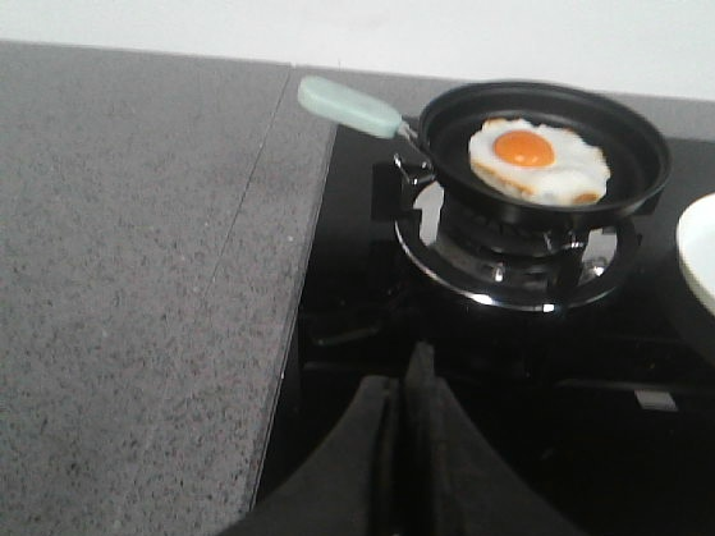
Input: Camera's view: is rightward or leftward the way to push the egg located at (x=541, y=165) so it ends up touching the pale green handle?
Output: Leftward
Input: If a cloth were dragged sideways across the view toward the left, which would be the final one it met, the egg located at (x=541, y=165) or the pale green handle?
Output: The pale green handle
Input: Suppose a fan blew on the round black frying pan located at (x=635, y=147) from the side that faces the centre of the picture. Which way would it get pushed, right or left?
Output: Right
